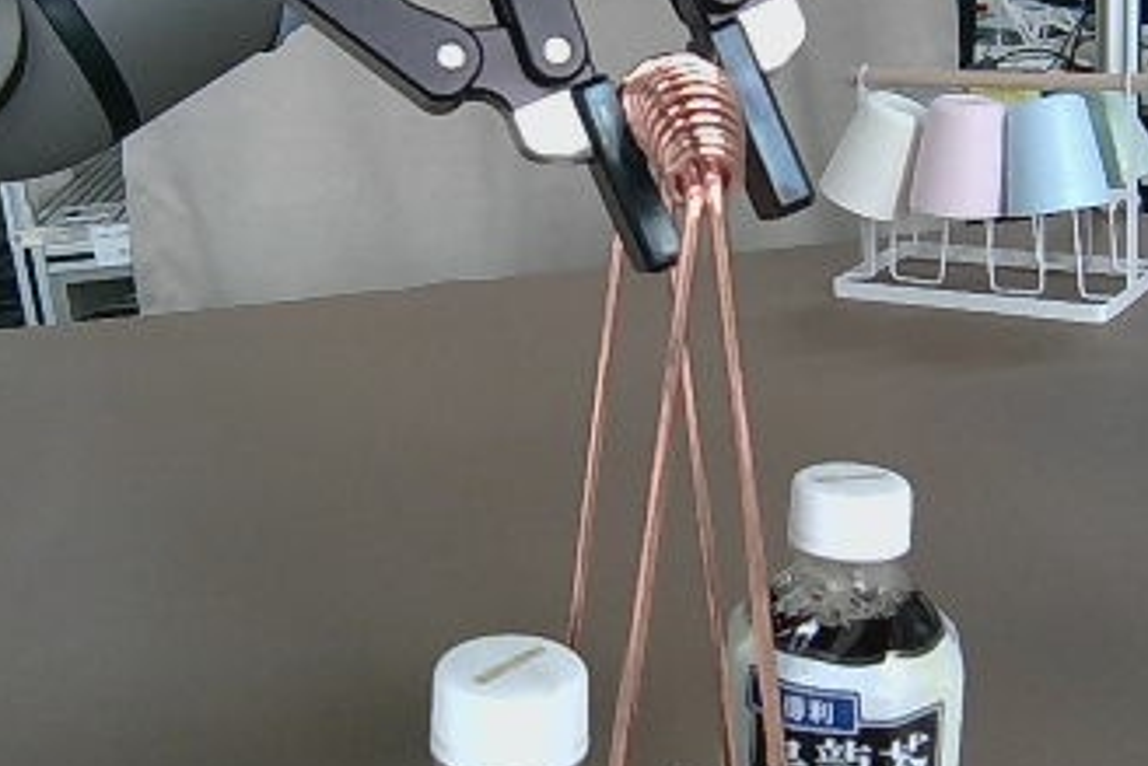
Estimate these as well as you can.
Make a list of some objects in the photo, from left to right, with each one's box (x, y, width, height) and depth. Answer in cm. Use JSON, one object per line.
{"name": "pastel cup", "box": [819, 91, 105, 133], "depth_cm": 126.1}
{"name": "pastel cup", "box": [910, 94, 98, 126], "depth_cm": 121.5}
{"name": "pastel cup", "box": [1004, 94, 109, 123], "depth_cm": 118.5}

